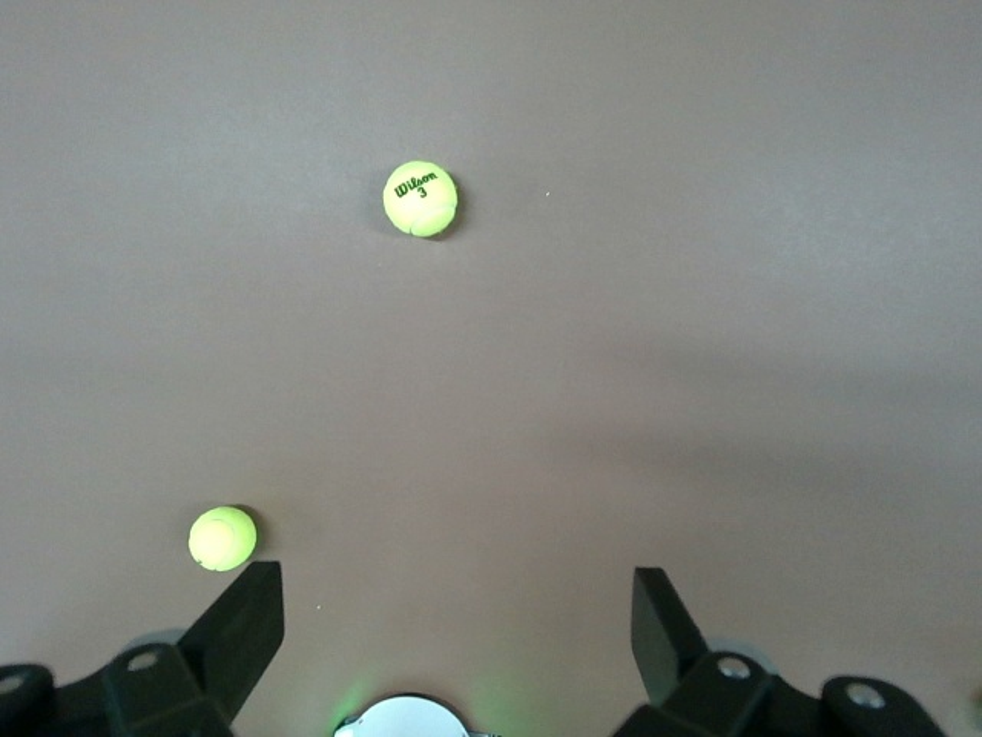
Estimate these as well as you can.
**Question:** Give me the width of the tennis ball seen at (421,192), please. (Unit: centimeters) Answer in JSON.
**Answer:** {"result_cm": 7}

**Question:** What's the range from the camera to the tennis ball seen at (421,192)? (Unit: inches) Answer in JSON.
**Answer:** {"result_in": 21}

